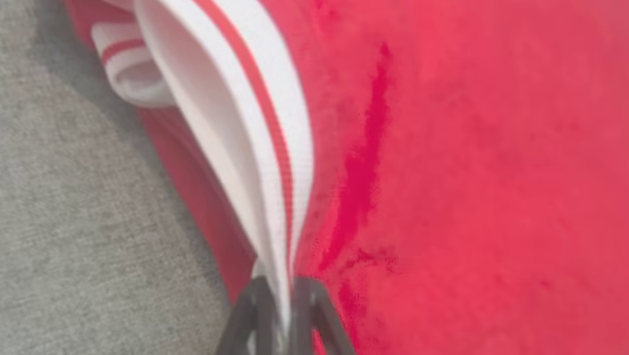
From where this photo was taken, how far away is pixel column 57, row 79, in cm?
Depth: 13.8 cm.
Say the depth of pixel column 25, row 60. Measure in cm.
Around 13.7 cm.
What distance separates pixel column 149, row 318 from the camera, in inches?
Close to 4.8 in.
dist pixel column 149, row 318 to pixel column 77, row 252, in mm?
About 21 mm, straight-line.
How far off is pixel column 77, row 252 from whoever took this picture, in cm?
12.1 cm or so.
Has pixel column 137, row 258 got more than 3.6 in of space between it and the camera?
Yes
